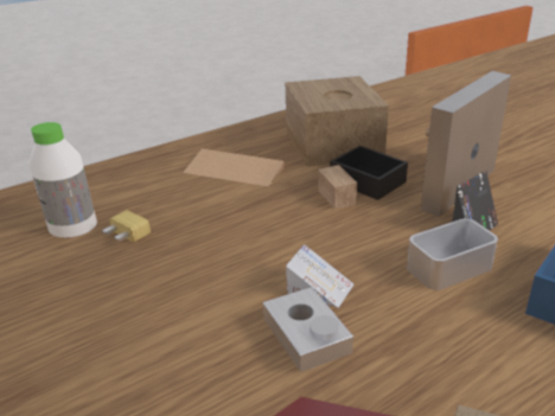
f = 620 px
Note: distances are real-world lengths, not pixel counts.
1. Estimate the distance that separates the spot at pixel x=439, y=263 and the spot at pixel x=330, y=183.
0.204 metres
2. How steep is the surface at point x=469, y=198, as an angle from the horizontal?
65 degrees
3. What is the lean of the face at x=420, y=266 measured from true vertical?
0 degrees
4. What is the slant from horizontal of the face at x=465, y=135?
90 degrees
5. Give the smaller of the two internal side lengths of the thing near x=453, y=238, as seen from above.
0.048 metres
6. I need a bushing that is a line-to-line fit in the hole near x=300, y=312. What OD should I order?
0.024 metres
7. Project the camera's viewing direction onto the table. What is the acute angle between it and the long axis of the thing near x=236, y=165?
67 degrees
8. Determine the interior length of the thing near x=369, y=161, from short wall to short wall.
0.071 metres
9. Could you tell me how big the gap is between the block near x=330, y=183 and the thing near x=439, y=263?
0.136 metres
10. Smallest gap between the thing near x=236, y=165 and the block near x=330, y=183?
0.065 metres
